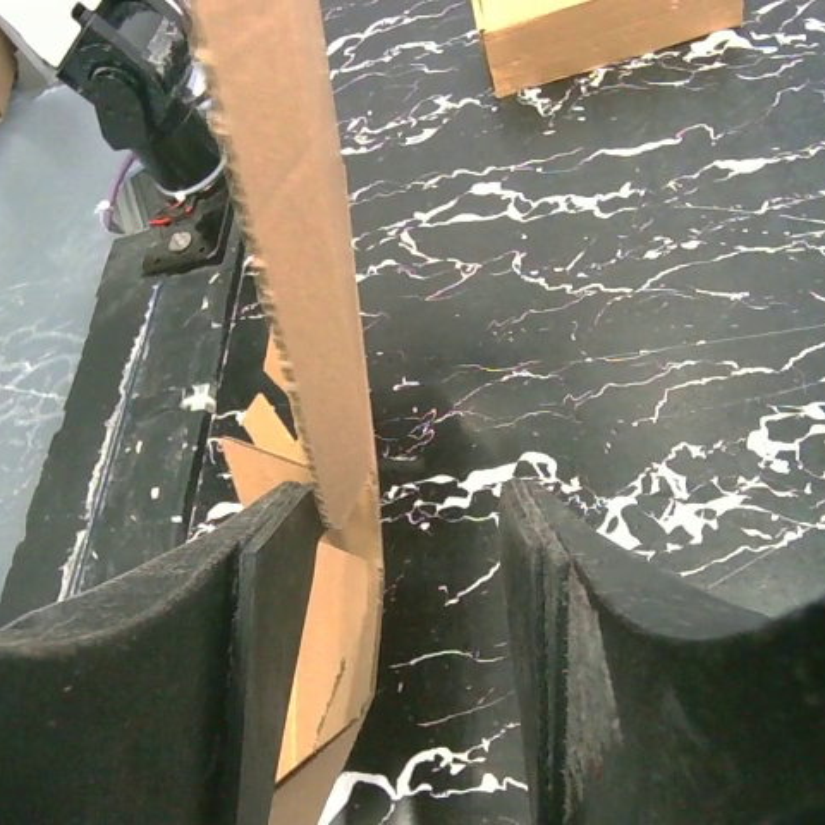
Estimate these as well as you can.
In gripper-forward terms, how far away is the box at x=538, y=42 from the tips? Around 42.8cm.
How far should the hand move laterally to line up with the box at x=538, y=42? Right by 8.6cm.
